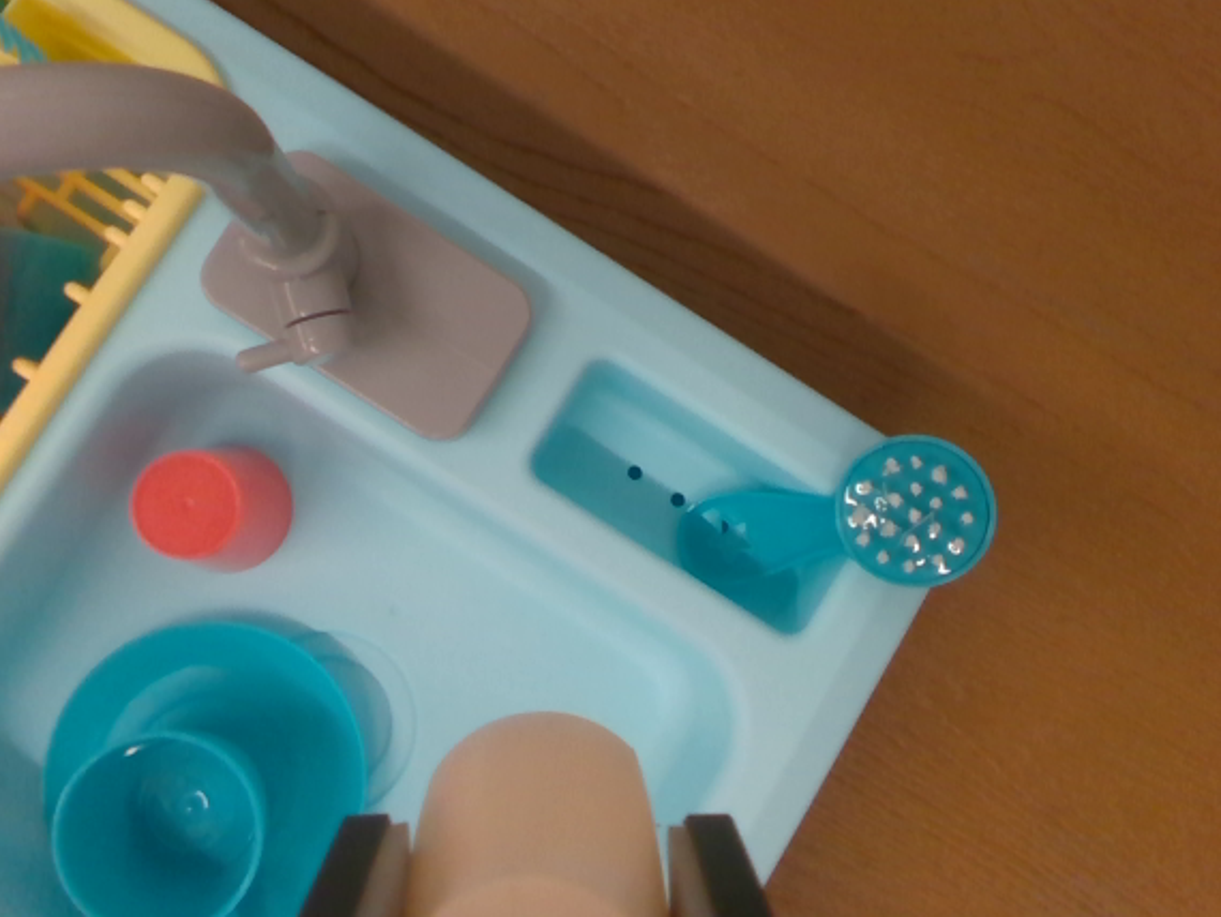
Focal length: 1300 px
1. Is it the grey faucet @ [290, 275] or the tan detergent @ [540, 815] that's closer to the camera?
the tan detergent
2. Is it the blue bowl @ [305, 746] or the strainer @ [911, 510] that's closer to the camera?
the strainer
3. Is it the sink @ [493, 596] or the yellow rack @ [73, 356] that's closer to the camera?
the yellow rack
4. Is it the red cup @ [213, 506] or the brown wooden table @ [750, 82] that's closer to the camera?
the red cup
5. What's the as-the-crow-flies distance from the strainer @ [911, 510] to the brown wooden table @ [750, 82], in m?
around 0.200 m
